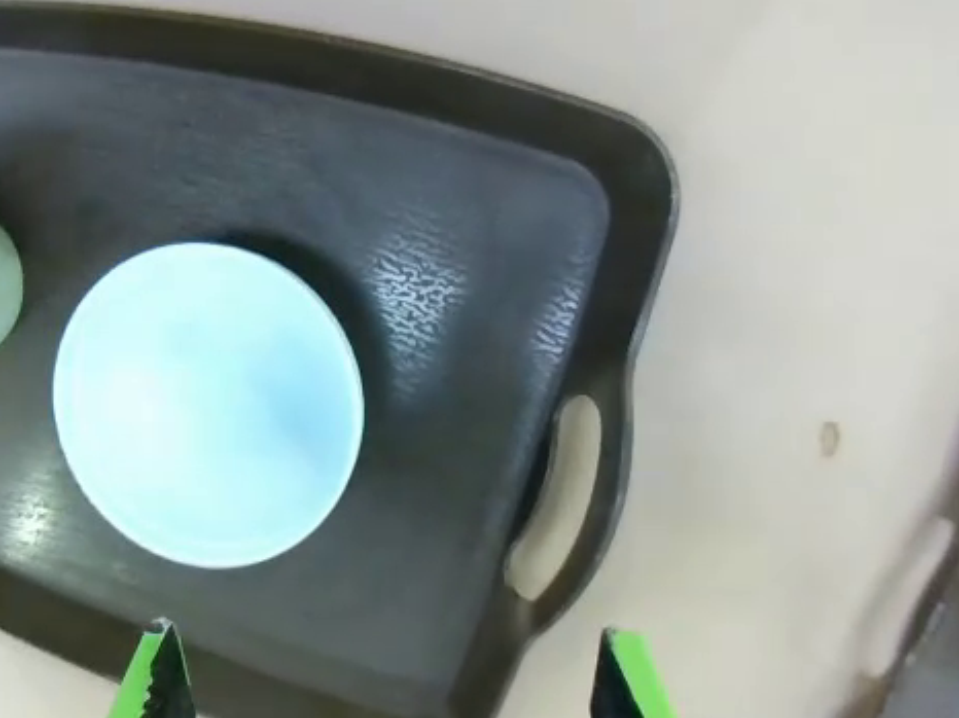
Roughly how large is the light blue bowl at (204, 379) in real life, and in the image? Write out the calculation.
Actual size ≈ 11.4 cm
Opposite edges: (208, 243), (208, 566)
Apparent size = 566 − 243 = 323 px
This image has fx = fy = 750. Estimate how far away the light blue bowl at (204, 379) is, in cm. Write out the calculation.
Depth = focal length × actual size / apparent size = 750 × 11.4 / 323 = 26.5 cm
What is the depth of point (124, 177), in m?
0.287
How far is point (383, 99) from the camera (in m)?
0.260
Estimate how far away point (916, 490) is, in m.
0.269
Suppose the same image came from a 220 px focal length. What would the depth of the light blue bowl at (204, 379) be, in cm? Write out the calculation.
Depth = focal length × actual size / apparent size = 220 × 11.4 / 323 = 7.8 cm
